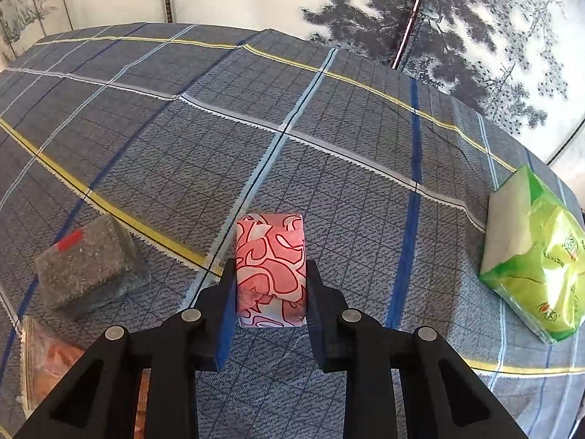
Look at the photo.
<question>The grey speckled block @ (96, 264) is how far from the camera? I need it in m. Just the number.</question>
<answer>0.099</answer>
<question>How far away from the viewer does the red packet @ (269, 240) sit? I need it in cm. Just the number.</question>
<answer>11.2</answer>
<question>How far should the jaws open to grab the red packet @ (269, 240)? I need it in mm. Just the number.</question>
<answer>29</answer>
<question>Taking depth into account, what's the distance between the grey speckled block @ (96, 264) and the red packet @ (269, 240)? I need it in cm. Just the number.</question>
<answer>8.4</answer>
